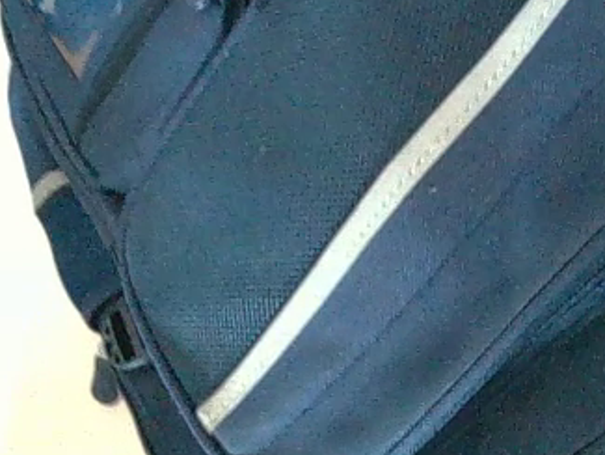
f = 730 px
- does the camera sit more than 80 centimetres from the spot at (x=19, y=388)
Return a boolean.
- false
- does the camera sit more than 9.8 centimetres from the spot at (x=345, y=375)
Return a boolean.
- true
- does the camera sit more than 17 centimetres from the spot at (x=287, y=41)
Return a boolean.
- true
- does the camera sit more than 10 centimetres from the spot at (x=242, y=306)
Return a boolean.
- true
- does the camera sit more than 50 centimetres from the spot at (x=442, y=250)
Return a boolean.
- false
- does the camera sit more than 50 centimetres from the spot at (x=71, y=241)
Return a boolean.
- false
